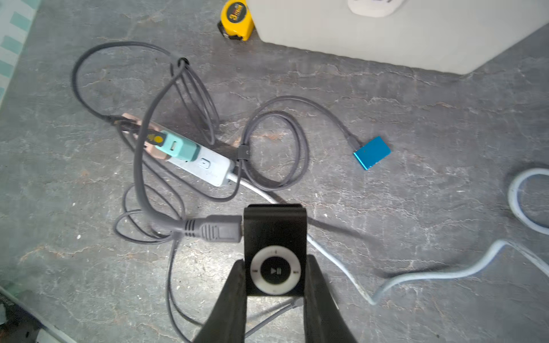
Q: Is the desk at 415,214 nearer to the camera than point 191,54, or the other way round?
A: desk at 415,214
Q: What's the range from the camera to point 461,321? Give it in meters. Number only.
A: 0.238
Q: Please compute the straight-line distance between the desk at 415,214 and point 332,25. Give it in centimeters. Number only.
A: 25.4
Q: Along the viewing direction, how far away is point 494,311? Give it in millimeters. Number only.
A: 233
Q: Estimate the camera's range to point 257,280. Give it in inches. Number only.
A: 3.3
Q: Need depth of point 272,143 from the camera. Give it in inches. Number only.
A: 12.1
